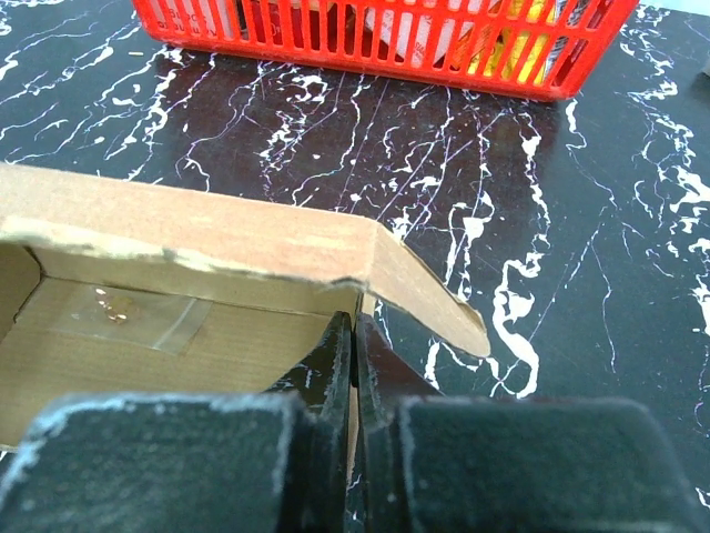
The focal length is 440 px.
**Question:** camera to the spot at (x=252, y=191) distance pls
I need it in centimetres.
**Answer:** 28.7 cm

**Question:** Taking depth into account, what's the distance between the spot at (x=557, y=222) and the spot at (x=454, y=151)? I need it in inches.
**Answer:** 3.6 in

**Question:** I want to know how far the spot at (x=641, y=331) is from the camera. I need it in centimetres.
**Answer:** 24.4 cm

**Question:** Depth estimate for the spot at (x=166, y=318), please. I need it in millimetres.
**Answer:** 223 mm

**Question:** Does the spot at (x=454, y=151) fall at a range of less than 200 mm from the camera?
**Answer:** No

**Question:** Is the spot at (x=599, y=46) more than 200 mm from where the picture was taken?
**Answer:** Yes

